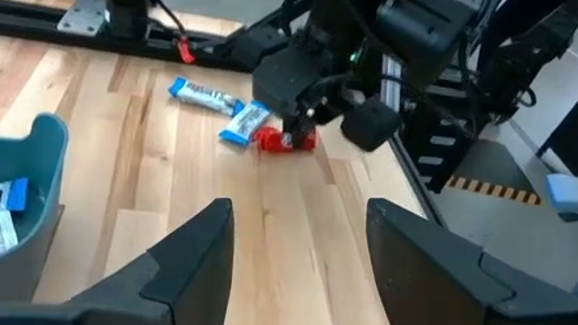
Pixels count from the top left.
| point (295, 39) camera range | 0.39 metres. |
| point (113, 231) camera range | 0.35 metres. |
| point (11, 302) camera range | 0.27 metres. |
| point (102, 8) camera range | 0.59 metres. |
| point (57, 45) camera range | 0.53 metres. |
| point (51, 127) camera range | 0.31 metres. |
